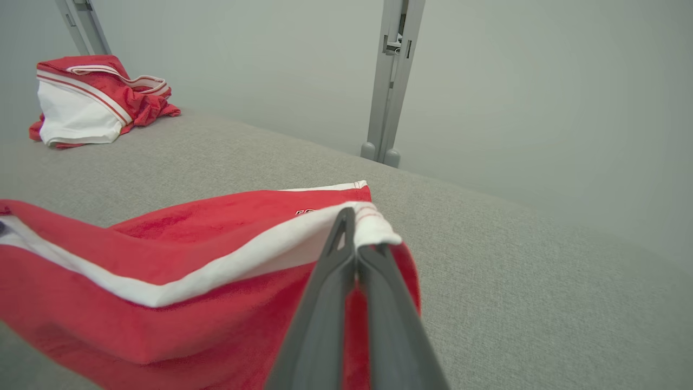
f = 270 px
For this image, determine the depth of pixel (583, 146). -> 0.547 metres
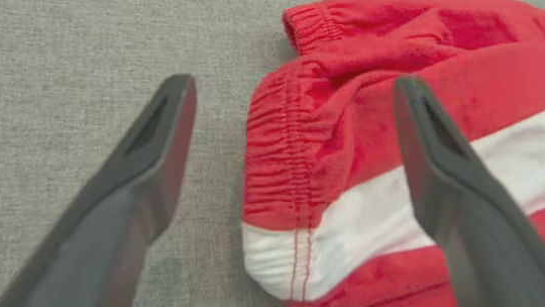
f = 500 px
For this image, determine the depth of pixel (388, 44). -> 0.149 metres
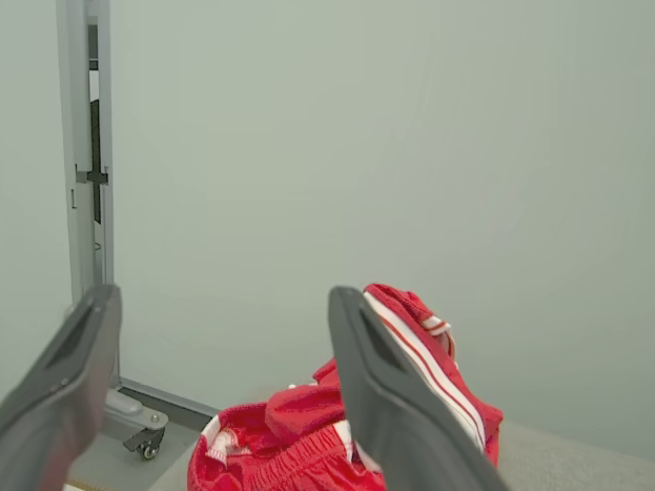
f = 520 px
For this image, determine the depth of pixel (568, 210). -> 0.712 metres
